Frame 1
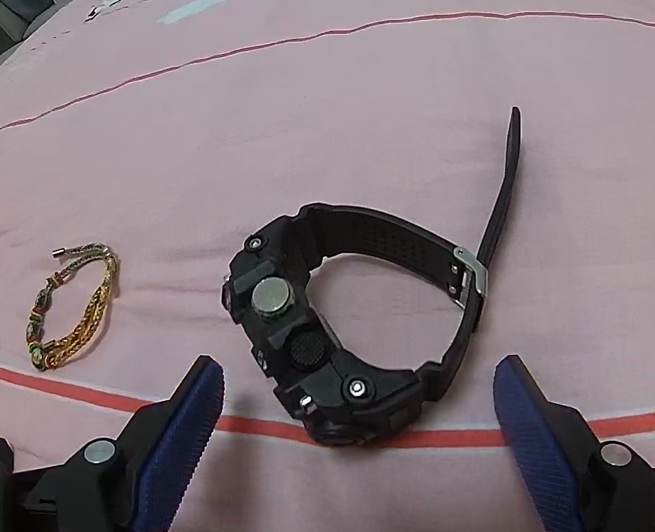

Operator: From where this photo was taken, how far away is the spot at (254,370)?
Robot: Depth: 5.3 inches.
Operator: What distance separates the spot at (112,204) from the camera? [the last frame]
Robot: Somewhere near 8.0 inches.
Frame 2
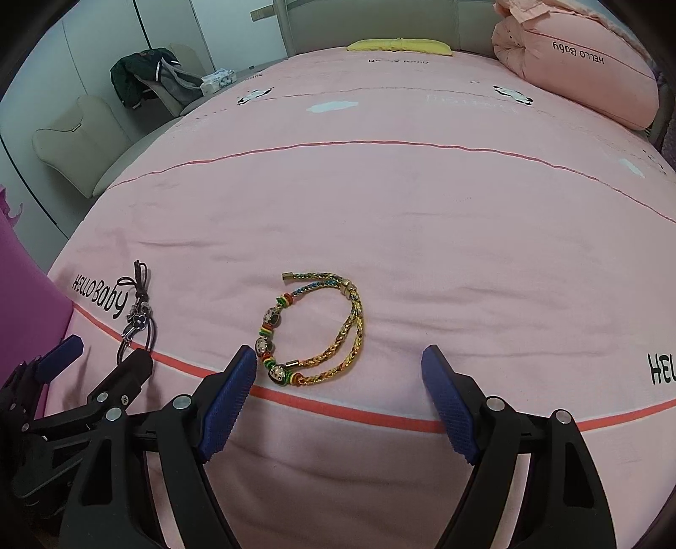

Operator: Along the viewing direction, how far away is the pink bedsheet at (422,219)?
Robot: Around 6.3 inches.
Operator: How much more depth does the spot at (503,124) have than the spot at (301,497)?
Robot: Looks like 6.2 inches.
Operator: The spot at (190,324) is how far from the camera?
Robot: Estimated at 5.5 inches.
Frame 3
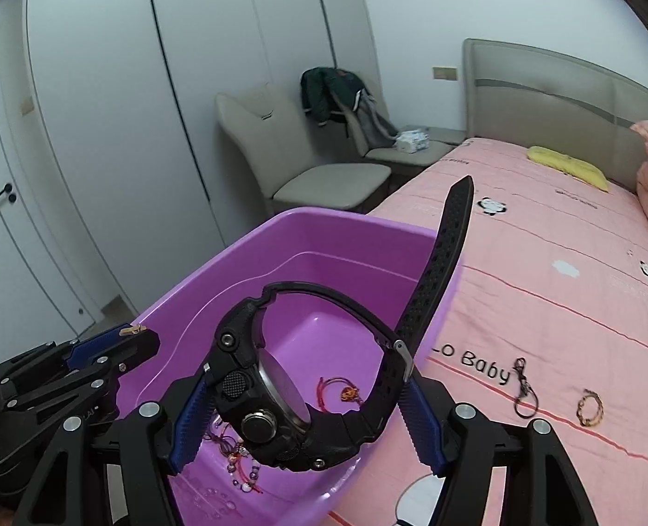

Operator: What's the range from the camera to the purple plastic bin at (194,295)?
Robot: About 11.6 inches.
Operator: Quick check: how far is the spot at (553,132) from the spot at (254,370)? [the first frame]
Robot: I get 5.9 inches.
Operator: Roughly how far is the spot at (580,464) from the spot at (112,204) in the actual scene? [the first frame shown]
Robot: Roughly 8.7 inches in a straight line.
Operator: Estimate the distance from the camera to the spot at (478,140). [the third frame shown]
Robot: Approximately 52.4 inches.
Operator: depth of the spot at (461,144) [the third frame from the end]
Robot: Looks like 6.6 inches.
